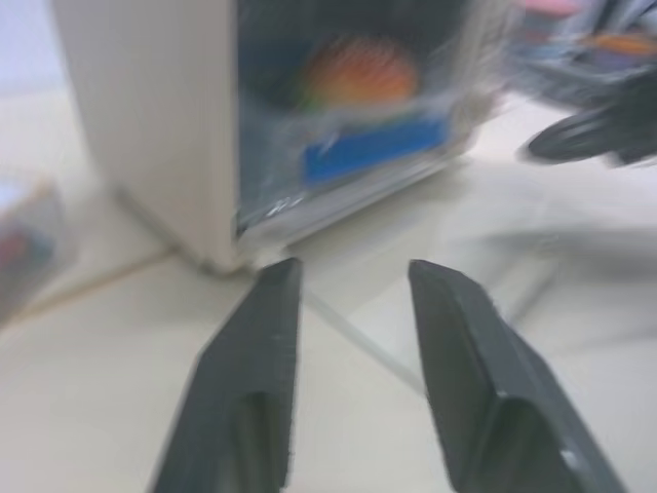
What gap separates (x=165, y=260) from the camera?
25.9 centimetres

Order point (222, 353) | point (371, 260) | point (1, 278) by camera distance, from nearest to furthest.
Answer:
point (222, 353) < point (1, 278) < point (371, 260)

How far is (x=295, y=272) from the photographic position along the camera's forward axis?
9.0 centimetres

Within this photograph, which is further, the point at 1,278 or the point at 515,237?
the point at 515,237

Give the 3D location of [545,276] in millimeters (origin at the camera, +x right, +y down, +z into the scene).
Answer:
(150, 20, 278)

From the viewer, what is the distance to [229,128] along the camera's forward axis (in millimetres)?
181

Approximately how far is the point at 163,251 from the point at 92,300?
5.2cm

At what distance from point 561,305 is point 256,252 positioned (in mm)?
196

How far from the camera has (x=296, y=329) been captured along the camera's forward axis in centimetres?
7.5

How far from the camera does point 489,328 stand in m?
0.067

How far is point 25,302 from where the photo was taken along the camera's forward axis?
0.685 feet

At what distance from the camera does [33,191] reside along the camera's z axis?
219 millimetres

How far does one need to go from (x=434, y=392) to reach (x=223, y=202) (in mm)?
156

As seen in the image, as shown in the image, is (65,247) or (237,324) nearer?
(237,324)

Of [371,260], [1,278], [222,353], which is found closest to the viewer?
[222,353]

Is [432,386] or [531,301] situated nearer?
[432,386]

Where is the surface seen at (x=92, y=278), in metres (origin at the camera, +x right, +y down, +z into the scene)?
(-0.140, 0.018, 0.239)

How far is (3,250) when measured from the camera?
7.56 inches

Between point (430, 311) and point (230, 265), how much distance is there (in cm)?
16.6

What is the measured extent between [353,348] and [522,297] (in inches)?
4.78

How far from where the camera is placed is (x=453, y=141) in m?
0.356

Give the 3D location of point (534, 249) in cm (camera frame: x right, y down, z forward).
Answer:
(15.5, 0.1, 30.3)

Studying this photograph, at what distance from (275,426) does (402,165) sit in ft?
0.915
